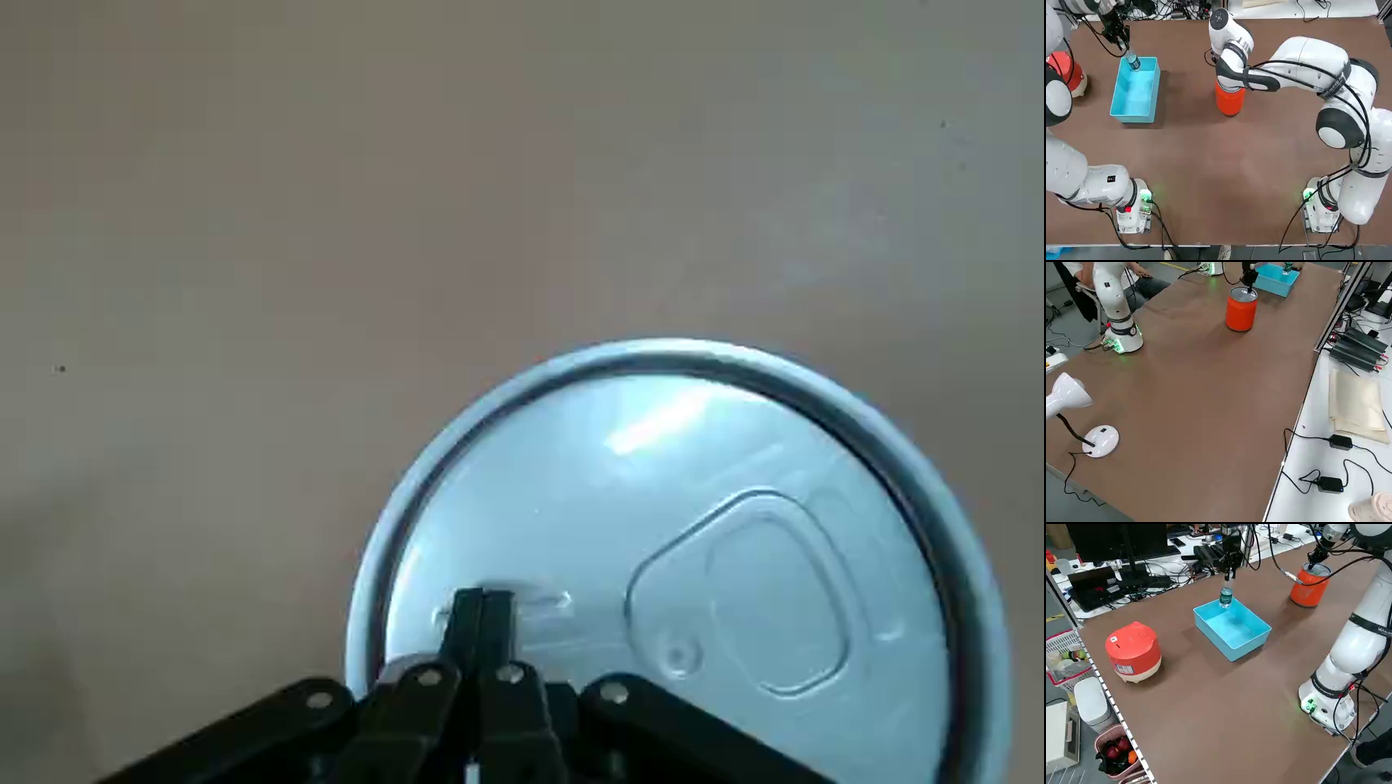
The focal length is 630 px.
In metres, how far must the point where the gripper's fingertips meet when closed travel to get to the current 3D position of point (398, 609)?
0.03

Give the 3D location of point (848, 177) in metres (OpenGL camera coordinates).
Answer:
(0.195, 0.131, -0.378)

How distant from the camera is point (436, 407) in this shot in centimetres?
37.4

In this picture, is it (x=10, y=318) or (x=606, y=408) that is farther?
(x=10, y=318)

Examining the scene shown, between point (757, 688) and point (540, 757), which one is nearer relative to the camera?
point (540, 757)

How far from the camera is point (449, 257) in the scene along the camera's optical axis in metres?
0.39

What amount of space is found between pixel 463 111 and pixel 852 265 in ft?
0.83

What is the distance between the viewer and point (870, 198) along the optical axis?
0.38 m

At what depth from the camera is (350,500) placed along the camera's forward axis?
370 mm

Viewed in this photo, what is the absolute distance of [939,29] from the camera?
385mm

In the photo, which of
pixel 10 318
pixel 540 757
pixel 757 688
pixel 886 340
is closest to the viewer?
pixel 540 757

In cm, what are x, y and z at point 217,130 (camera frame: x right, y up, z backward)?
(-19.7, 17.0, -40.3)

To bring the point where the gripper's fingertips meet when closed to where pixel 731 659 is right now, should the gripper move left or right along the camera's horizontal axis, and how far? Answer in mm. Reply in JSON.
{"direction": "right", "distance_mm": 60}

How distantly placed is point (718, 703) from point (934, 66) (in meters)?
0.41

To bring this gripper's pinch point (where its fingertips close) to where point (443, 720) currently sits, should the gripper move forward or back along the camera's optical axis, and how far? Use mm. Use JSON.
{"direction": "back", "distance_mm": 57}

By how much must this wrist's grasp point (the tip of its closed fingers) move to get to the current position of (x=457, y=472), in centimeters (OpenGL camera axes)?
(-0.9, 3.4, -0.9)

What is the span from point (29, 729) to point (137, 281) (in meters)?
0.27

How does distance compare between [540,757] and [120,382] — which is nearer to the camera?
[540,757]

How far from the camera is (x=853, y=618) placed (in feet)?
0.51

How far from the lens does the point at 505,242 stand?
384 mm

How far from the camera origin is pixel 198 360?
15.17 inches

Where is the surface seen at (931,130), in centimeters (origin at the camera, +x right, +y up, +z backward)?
(24.5, 16.0, -37.8)

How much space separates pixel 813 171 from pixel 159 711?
0.50 metres

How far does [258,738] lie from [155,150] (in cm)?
42.3

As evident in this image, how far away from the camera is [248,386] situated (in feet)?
1.25

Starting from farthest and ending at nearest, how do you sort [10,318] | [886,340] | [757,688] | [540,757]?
[10,318]
[886,340]
[757,688]
[540,757]

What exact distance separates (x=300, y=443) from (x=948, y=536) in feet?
1.06
